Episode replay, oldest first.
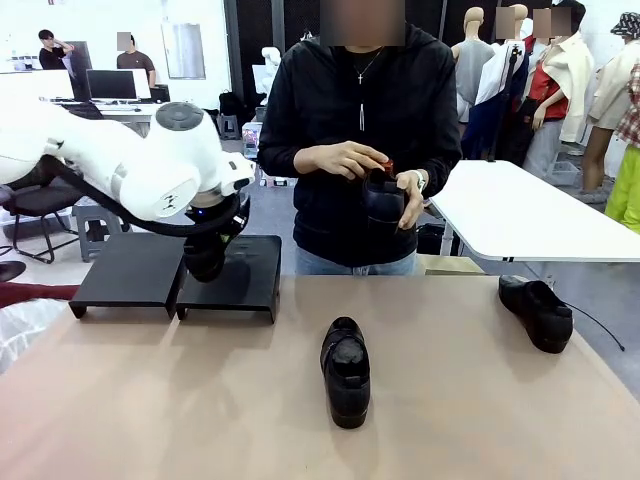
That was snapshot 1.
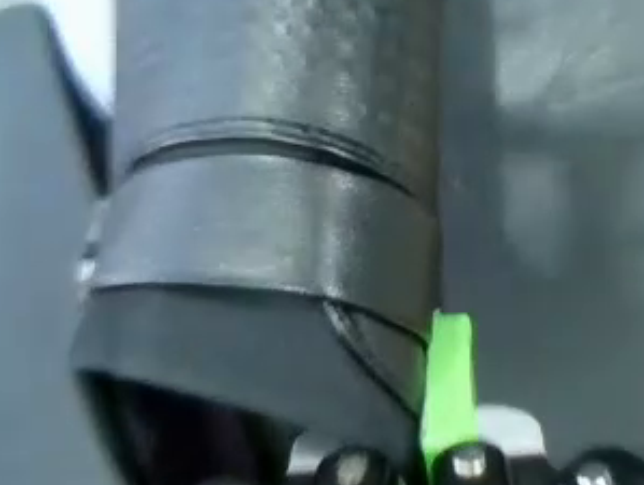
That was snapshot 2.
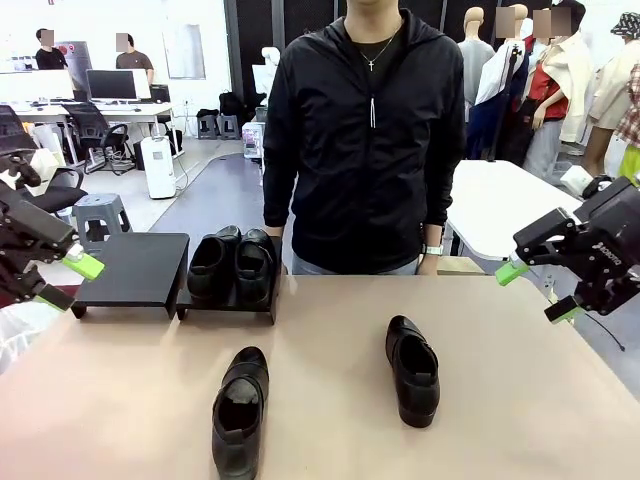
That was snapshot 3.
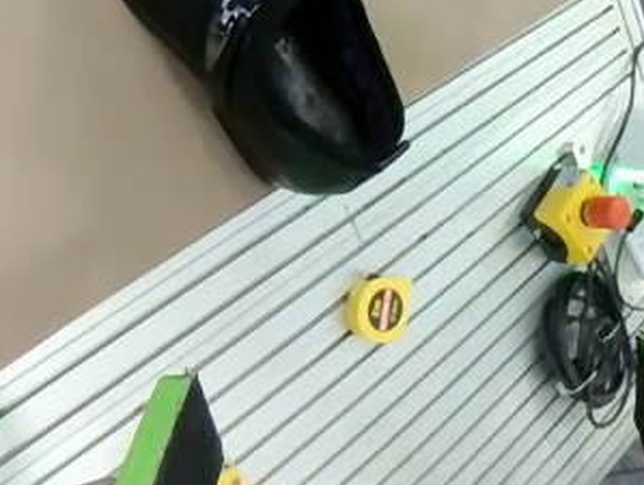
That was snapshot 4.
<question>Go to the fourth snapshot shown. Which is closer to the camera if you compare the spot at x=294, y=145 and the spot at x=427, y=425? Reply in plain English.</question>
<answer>The spot at x=294, y=145 is the nearer one.</answer>
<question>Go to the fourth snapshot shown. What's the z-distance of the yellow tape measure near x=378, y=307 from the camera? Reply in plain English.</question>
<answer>Its depth is about 69.9 cm.</answer>
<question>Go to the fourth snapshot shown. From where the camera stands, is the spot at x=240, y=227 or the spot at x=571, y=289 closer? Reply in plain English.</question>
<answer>The spot at x=240, y=227 is closer.</answer>
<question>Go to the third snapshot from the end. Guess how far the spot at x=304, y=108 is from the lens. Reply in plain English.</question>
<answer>It's 12.2 cm away.</answer>
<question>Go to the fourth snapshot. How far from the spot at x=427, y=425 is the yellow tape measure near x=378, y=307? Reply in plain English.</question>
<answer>I get 15.8 cm.</answer>
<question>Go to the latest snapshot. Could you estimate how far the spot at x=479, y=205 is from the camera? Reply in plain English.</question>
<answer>78.7 cm or so.</answer>
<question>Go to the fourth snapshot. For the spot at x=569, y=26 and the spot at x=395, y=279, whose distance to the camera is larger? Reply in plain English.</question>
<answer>The spot at x=569, y=26, it's more distant.</answer>
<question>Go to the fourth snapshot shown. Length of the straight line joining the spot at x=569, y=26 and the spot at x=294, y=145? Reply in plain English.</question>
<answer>Around 56.4 cm, point to point.</answer>
